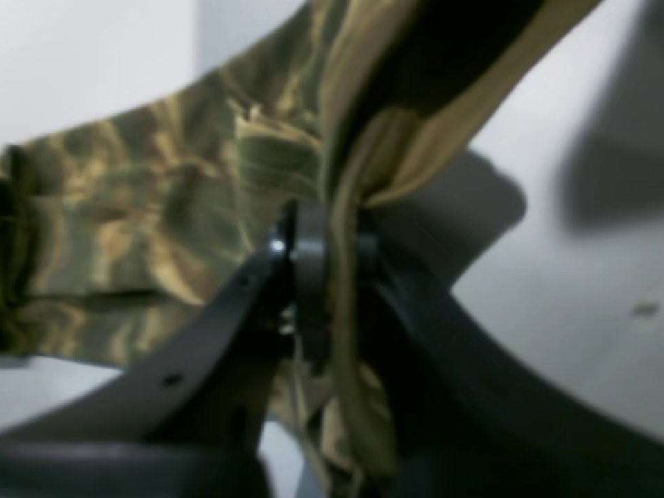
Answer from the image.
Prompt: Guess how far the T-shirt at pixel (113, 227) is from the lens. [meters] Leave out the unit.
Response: 0.242

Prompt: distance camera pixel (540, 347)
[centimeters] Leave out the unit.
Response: 16.8

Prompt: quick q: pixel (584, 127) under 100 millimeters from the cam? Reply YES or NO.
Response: NO.

